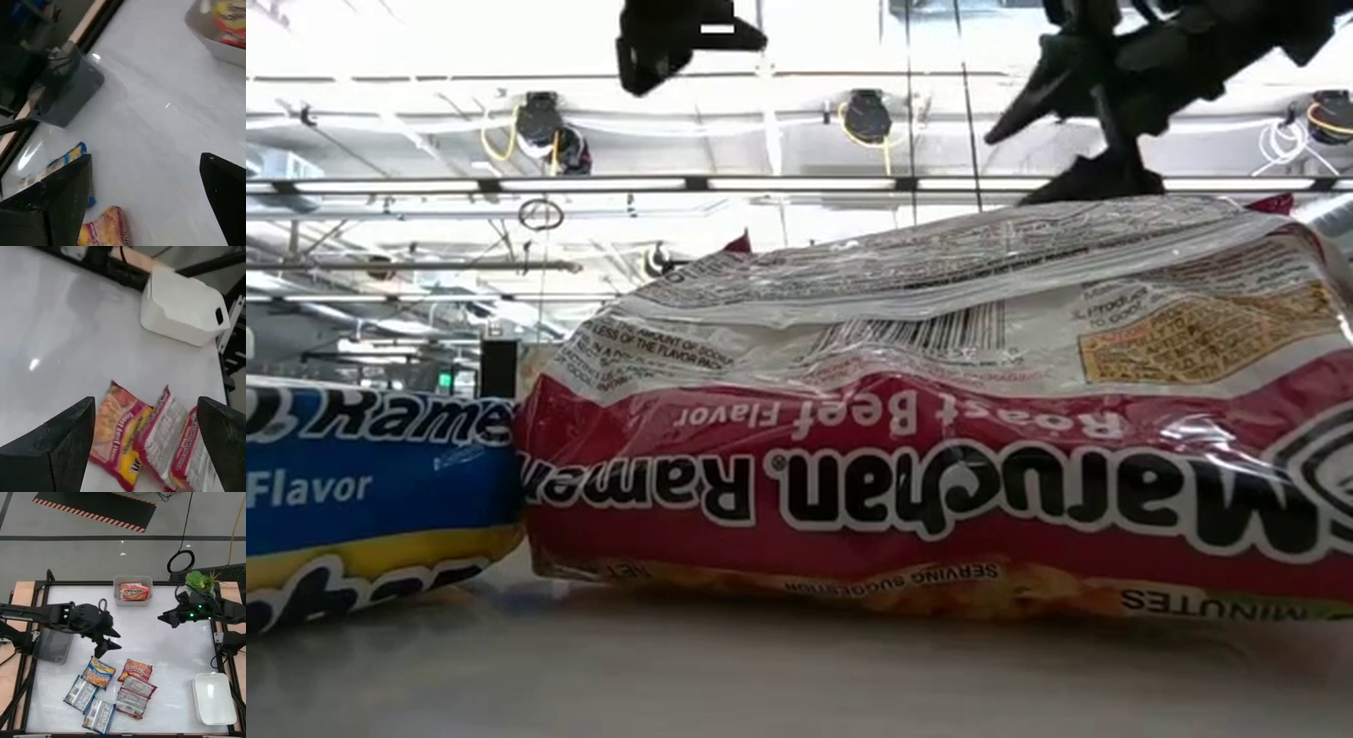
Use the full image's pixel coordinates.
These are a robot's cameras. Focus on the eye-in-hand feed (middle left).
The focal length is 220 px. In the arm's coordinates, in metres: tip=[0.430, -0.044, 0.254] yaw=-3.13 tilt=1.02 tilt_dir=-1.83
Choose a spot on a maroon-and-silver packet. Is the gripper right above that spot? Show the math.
Maroon-and-silver packet: pixel (170, 450)
Spot straight below the gripper: (63, 483)
Gap right in the picture ~ 0.143 m
Gap up in the picture ~ 0.046 m
Picture right, in the arm's axes = (cos(yaw), sin(yaw)) = (cos(-3.13), sin(-3.13)) = (-1.000, -0.012)
Picture up, in the arm's axes = (-sin(yaw), cos(yaw)) = (0.012, -1.000)
Move = gap right * picture right + gap up * picture up = 0.143 * (-1.000, -0.012) + 0.046 * (0.012, -1.000) = (-0.142, -0.048) m
New position = tip + move = (0.430, -0.044) + (-0.142, -0.048) = (0.288, -0.092) m
Length of the move = sqrt((-0.142)**2 + (-0.048)**2) = 0.150 m
Lined up (within 0.02 m)? 0.150 >= 0.02, so no
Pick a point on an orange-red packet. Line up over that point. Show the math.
Orange-red packet: pixel (120, 439)
Spot straight below the gripper: (63, 483)
Gap right in the picture ~ 0.068 m
Gap up in the picture ~ 0.058 m
Picture right, in the arm's axes = (cos(yaw), sin(yaw)) = (cos(-3.13), sin(-3.13)) = (-1.000, -0.012)
Picture up, in the arm's axes = (-sin(yaw), cos(yaw)) = (0.012, -1.000)
Move = gap right * picture right + gap up * picture up = 0.068 * (-1.000, -0.012) + 0.058 * (0.012, -1.000) = (-0.067, -0.059) m
New position = tip + move = (0.430, -0.044) + (-0.067, -0.059) = (0.363, -0.103) m
Length of the move = sqrt((-0.067)**2 + (-0.059)**2) = 0.089 m
Already lined up (within 0.02 m)? 0.089 >= 0.02, so no
